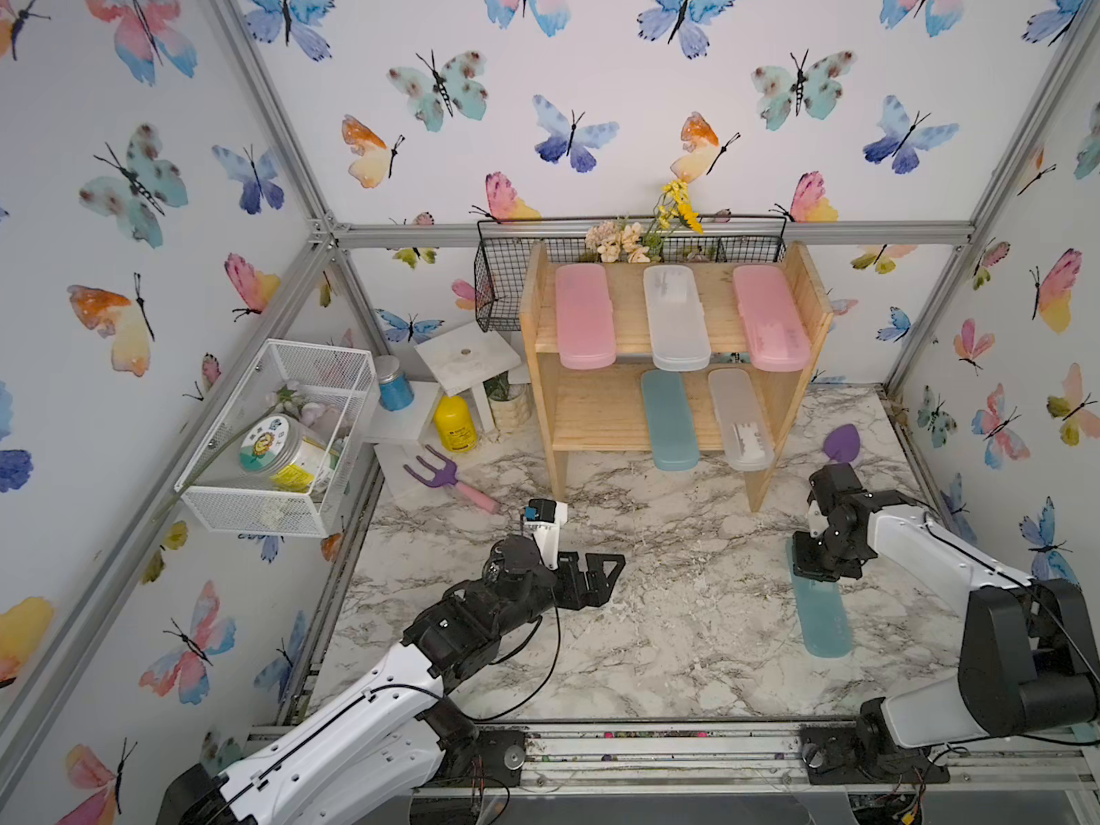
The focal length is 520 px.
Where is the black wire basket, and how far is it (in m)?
(502, 242), 0.943 m
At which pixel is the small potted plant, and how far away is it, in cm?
(510, 403), 109.1 cm
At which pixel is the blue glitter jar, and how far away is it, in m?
(396, 391), 0.959 m
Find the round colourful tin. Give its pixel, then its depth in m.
(273, 443), 0.644 m
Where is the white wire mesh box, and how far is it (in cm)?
(280, 458), 63.4 cm
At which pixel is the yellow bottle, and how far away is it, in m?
(454, 427), 1.035 m
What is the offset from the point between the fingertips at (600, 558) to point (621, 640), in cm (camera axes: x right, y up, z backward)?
3.2, -16.0, -9.9
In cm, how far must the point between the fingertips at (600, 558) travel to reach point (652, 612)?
19.6
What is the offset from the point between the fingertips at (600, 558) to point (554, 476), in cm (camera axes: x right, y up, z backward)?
-8.9, 11.0, -16.0
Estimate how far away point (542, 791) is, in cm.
73.0
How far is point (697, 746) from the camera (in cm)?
77.1
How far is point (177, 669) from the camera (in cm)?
66.1
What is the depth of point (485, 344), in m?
0.982
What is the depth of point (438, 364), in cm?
96.4
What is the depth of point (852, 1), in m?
0.719
